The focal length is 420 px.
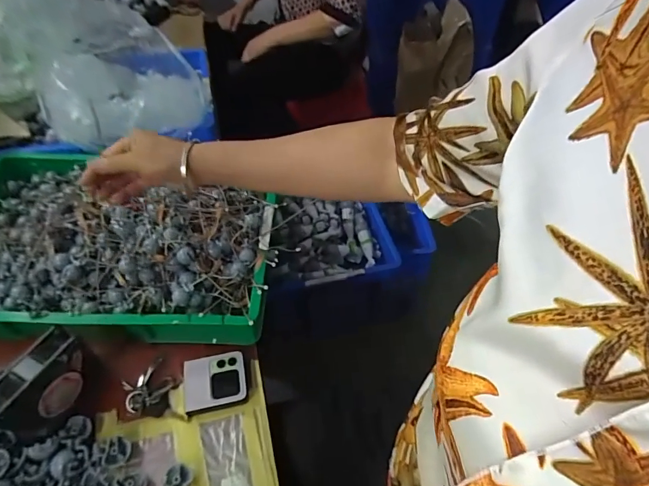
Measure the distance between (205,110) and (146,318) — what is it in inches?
21.53

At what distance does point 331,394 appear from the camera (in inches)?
49.94

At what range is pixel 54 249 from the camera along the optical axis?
0.671m

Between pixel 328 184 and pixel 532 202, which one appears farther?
pixel 328 184

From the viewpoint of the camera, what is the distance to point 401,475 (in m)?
0.403

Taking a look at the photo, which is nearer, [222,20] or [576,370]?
[576,370]

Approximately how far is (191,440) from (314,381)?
0.724 meters

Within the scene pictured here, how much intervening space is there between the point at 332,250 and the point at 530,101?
35.77 inches

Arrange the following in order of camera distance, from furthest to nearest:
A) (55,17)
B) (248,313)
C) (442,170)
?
(55,17)
(248,313)
(442,170)

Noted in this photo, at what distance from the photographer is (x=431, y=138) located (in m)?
0.330

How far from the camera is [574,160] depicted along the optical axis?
202 millimetres

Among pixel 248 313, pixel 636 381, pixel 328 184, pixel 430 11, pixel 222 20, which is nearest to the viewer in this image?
pixel 636 381

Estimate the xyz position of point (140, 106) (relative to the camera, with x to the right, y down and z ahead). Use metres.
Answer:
(-0.388, -0.289, 0.877)

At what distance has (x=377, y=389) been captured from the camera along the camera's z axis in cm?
129.9

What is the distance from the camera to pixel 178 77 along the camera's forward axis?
109.0 cm

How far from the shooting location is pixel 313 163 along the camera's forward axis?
43.6cm

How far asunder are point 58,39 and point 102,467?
41.77 inches

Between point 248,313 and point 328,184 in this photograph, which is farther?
point 248,313

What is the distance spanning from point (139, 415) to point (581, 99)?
0.650m

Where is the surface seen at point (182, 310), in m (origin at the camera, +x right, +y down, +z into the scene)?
(-0.219, 0.104, 0.638)

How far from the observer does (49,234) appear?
0.710 meters

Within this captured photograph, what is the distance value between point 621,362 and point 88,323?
2.162ft

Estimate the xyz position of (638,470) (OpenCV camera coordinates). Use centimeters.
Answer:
(11.4, 8.3, 15.1)
